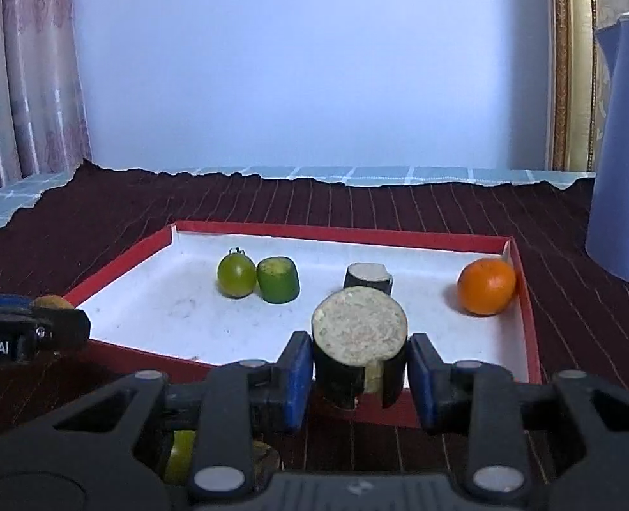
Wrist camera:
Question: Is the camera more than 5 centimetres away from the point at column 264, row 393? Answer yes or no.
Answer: yes

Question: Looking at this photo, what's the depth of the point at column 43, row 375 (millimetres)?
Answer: roughly 292 millimetres

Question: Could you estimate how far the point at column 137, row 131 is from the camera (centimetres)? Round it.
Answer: roughly 117 centimetres

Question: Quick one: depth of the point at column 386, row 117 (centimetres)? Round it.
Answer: roughly 92 centimetres

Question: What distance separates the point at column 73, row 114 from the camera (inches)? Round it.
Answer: roughly 48 inches

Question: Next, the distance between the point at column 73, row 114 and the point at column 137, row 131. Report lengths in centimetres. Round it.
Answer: roughly 25 centimetres

